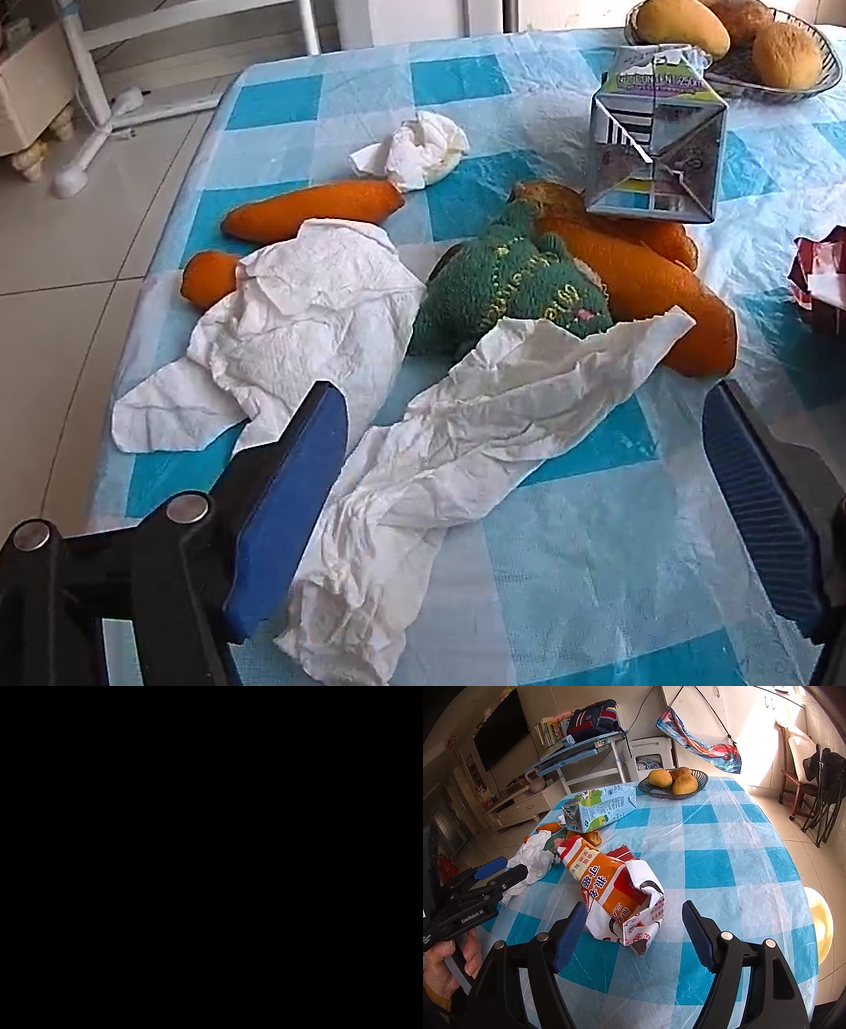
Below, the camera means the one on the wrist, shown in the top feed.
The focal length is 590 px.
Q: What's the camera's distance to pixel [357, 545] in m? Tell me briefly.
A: 0.148 metres, roughly.
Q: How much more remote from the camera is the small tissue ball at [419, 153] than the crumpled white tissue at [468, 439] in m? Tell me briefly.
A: Close to 0.092 metres.
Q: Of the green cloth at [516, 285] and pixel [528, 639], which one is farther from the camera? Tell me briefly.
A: The green cloth at [516, 285] lies farther out.
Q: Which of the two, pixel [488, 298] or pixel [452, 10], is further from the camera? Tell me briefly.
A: My answer is pixel [452, 10].
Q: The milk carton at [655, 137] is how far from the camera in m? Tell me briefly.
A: About 0.168 metres from the camera.
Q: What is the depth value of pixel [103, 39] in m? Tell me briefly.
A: Estimated at 1.109 metres.
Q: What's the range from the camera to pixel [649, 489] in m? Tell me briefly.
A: 0.157 metres from the camera.
